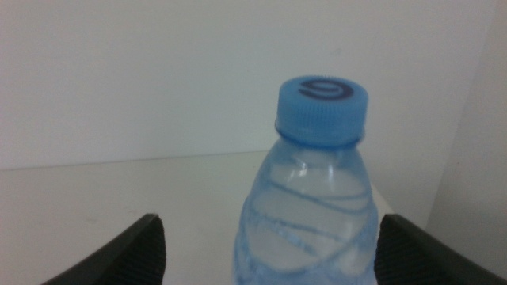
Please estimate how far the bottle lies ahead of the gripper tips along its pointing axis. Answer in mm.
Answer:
242
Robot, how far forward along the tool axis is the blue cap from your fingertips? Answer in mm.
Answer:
276
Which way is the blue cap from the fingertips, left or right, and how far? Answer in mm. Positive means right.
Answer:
67
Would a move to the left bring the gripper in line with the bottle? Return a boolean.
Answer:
False
